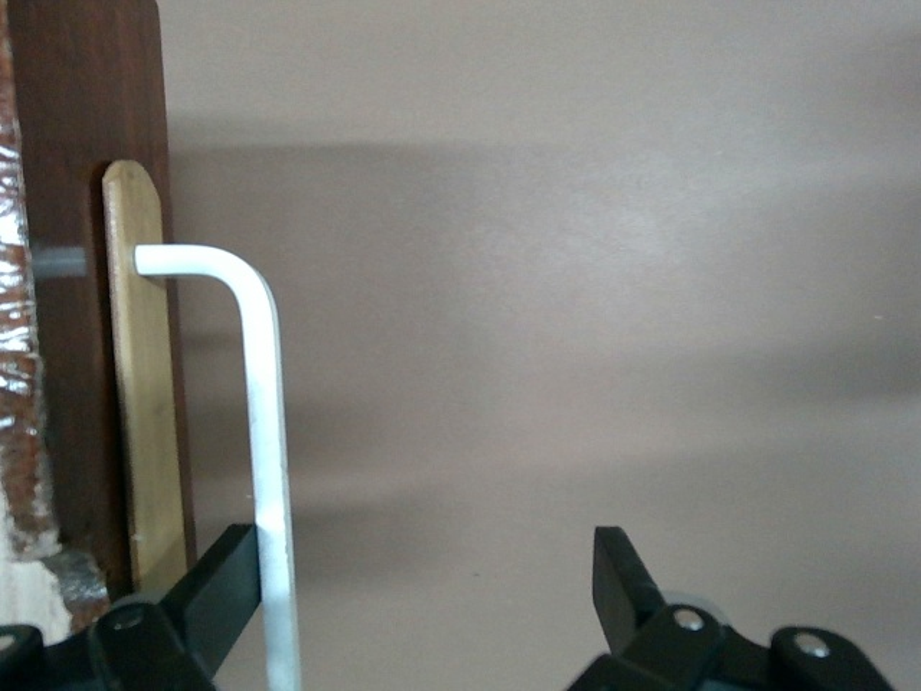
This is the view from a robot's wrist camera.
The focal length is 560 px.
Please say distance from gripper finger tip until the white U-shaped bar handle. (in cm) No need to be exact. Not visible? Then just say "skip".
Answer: Roughly 6 centimeters
